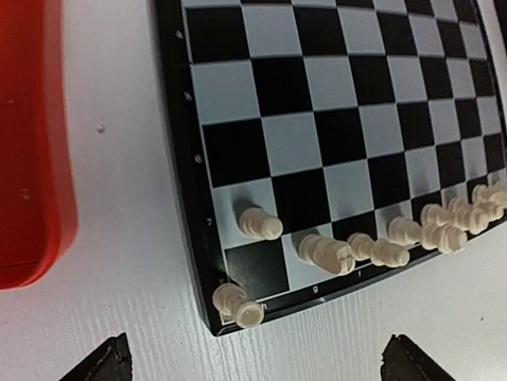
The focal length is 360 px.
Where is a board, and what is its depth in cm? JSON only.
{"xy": [333, 92], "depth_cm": 20.3}
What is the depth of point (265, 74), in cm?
18.9
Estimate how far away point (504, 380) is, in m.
0.302
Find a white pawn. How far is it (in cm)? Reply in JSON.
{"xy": [231, 301], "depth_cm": 16.5}
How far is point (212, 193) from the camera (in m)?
0.178
